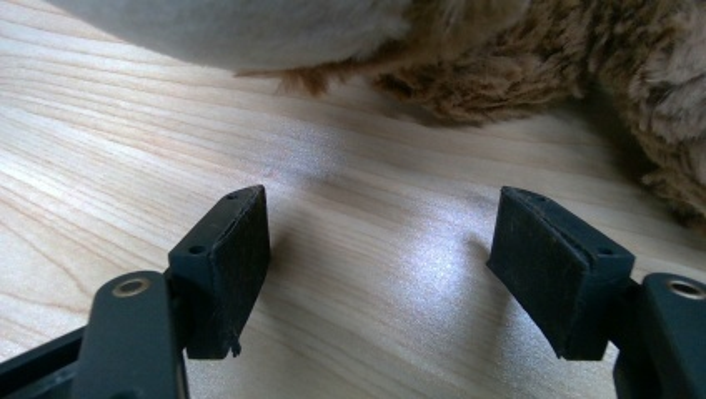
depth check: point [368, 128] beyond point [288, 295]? Yes.
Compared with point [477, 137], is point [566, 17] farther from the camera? No.
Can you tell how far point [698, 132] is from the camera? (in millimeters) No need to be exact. Around 79 mm.
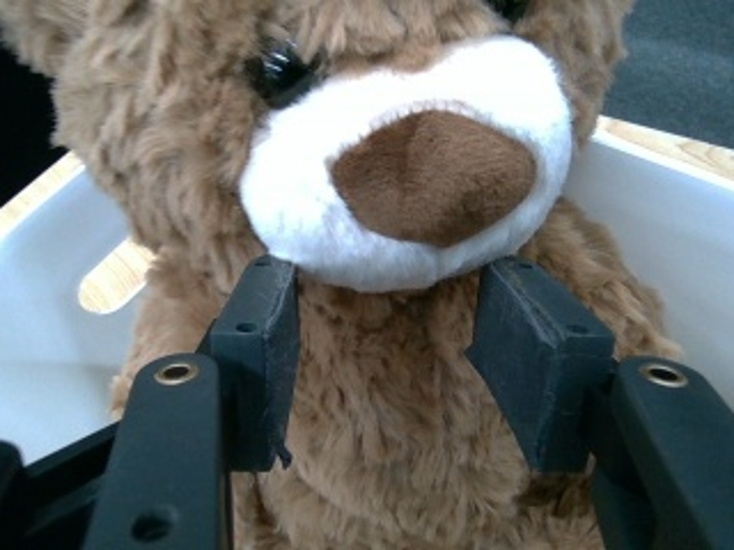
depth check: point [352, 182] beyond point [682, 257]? No.
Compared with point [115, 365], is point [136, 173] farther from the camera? No.
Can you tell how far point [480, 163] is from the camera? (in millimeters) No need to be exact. Around 79 mm.
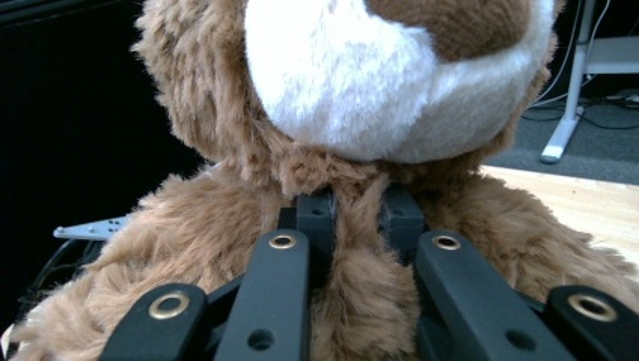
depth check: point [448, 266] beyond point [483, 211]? No.
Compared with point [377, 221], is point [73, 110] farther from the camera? Yes.
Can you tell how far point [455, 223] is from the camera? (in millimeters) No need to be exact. Around 96 mm.
